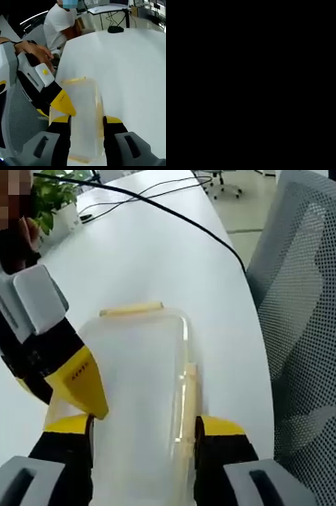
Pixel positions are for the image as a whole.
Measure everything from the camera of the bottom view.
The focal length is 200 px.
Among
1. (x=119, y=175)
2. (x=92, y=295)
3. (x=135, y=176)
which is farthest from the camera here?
(x=119, y=175)

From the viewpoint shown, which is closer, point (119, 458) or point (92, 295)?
point (119, 458)

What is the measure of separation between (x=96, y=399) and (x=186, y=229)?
39.1 centimetres

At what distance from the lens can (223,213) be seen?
202.6 cm

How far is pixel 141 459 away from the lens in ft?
0.531

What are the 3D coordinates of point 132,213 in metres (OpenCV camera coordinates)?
(-0.105, -0.394, 0.522)

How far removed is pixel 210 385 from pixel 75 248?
52.3cm

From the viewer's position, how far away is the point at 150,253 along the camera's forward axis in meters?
0.350

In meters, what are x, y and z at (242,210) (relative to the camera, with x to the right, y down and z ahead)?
(1.015, -1.594, 1.988)

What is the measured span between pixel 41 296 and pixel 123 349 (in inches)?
6.81

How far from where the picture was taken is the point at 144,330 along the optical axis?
0.249 meters

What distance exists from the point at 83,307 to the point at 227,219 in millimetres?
2277

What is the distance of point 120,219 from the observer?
519 mm

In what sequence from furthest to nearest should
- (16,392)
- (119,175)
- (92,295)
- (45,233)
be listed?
(119,175)
(45,233)
(92,295)
(16,392)

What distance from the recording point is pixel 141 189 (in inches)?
28.14

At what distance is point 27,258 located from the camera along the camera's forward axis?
74mm

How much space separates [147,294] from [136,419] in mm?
178

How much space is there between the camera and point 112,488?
147 millimetres

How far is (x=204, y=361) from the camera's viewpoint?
0.676 ft

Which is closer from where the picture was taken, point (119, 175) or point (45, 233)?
point (45, 233)

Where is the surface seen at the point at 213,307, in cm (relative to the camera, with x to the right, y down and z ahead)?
(5.9, -3.8, 24.3)

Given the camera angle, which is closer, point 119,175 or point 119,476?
point 119,476

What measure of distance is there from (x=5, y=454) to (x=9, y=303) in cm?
28.9
